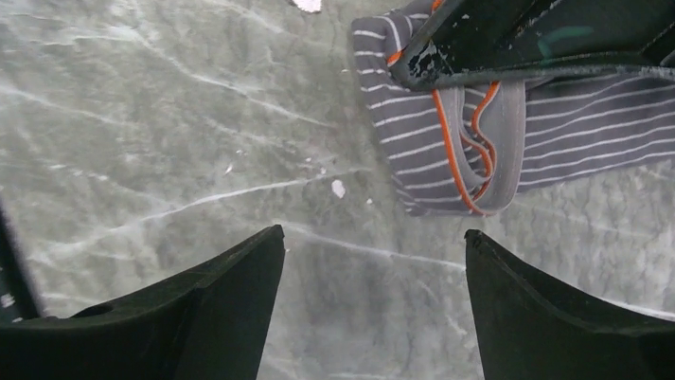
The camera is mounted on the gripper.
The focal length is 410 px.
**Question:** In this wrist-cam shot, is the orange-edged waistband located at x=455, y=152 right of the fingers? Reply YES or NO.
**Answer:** YES

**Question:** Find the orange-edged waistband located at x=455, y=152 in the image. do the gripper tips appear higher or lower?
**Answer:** lower

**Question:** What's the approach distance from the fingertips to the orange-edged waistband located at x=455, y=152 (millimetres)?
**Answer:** 26 millimetres

